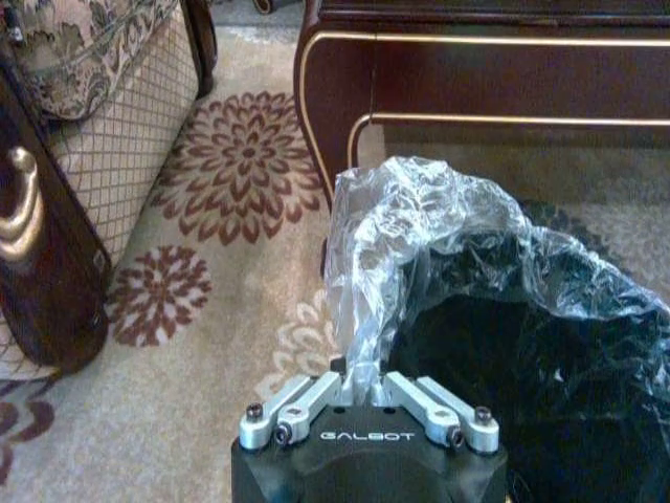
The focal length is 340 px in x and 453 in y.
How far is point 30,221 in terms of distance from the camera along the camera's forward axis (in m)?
0.497

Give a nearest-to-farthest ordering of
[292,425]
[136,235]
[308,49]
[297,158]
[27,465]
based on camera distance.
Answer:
[292,425] → [308,49] → [27,465] → [136,235] → [297,158]

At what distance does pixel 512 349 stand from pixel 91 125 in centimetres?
75.2

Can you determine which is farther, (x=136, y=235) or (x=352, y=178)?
(x=136, y=235)

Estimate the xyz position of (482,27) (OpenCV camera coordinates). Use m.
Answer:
(0.198, -0.233, 0.471)

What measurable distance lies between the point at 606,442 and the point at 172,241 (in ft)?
2.821

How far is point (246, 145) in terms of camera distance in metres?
1.054

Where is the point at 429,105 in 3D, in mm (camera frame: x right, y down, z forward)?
(141, -172, 532)

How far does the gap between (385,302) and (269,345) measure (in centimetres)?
54.9

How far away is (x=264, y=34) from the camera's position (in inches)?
60.07

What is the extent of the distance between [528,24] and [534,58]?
0.040 m

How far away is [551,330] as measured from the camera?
0.771 feet

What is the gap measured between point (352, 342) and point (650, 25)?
58.2 centimetres

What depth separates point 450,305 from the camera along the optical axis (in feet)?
0.756

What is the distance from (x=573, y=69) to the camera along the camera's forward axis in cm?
49.9

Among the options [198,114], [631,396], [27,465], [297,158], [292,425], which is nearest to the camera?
[292,425]

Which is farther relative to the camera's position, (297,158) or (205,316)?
(297,158)

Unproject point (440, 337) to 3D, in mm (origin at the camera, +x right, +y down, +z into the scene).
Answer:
(69, 45, 234)

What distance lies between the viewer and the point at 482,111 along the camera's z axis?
0.536m

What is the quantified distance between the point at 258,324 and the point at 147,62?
54.8cm

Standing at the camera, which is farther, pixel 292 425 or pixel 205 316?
pixel 205 316

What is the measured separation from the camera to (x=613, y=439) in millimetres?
218

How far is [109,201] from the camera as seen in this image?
694 millimetres
